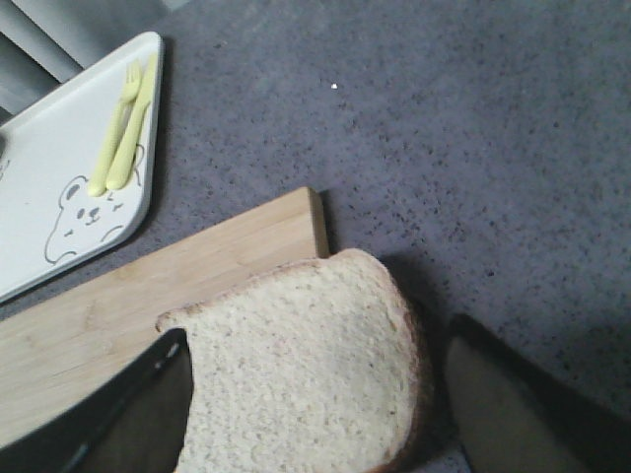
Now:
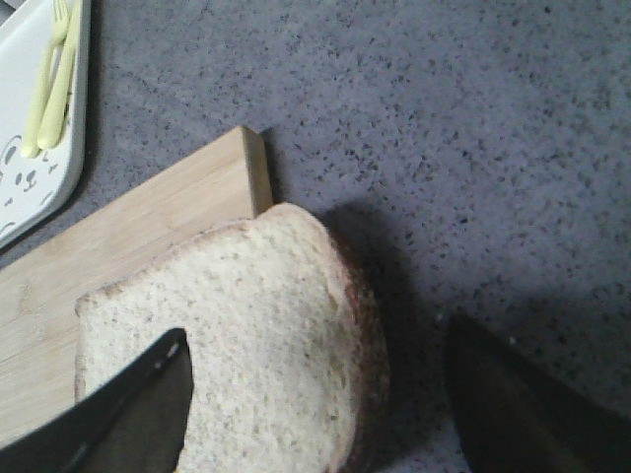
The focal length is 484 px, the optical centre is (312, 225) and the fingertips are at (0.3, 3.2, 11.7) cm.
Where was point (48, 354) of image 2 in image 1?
[113, 366]
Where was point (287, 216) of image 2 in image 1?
[355, 258]
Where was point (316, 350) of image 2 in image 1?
[378, 361]
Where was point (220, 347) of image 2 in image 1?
[294, 357]
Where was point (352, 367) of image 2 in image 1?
[409, 374]
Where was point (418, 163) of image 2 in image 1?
[454, 227]
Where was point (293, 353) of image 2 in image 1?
[359, 363]
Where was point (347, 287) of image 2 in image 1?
[405, 314]
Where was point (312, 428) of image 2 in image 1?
[374, 420]
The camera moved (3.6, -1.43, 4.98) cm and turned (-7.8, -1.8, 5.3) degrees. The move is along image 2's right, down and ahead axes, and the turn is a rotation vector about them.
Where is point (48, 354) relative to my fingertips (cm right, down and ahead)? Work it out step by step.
In image 1: (113, 366)
Lens distortion: small
Corrected for the turn = (113, 366) rotated by (7.8, 1.8, -5.3) degrees = (147, 312)
Parallax in x = 147 - 48 = 99 px
Pixels from centre = 147 - 312 = -165 px
Depth = (focal length × move right - pixels from centre × move ahead) / parallax = (484 × 3.6 - (-165) × 4.98) / 99 = (1742.4 - (-821.7)) / 99 = 2564.1 / 99 = 25.9 cm
Right of the camera ≈ -13.9 cm
Down from the camera ≈ 6.8 cm
Offset = (right, down, depth) - fingertips = (-13.9, 6.8, 25.9) - (0.3, 3.2, 11.7) = (-14.2, 3.6, 14.2) cm
Would the fingertips close on that exact spot? no
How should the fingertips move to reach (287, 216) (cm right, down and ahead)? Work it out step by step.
In image 1: (355, 258)
Lens distortion: small
Corrected for the turn = (355, 258) rotated by (7.8, 1.8, -5.3) degrees = (370, 187)
Parallax in x = 370 - 287 = 83 px
Pixels from centre = 370 - 312 = 58 px
Depth = (focal length × move right - pixels from centre × move ahead) / parallax = (484 × 3.6 - 58 × 4.98) / 83 = (1742.4 - 288.84) / 83 = 1453.56 / 83 = 17.5 cm
Right of the camera = (x - centre x) × depth / focal length = (287 - 312) × 17.5 / 484 = -0.9 cm
Down from the camera = (y - centre y) × depth / focal length = (216 - 225) × 17.5 / 484 = -0.3 cm
Offset = (right, down, depth) - fingertips = (-0.9, -0.3, 17.5) - (0.3, 3.2, 11.7) = (-1.2, -3.5, 5.8) cm
Would the fingertips close on that exact spot? no
